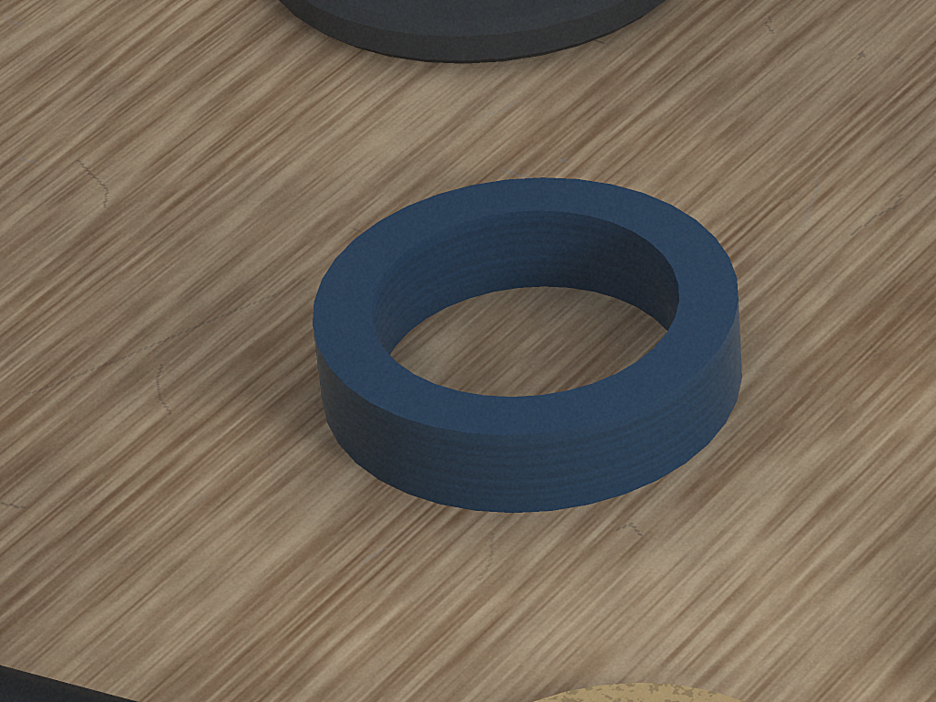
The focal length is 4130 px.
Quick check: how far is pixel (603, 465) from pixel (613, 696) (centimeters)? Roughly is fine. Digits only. 7
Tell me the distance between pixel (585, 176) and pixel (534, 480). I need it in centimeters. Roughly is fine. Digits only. 14
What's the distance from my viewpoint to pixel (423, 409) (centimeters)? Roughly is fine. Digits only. 98
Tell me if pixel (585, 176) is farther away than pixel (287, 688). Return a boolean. true
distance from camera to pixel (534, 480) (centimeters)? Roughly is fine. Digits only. 98
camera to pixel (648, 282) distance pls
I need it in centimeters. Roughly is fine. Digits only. 104
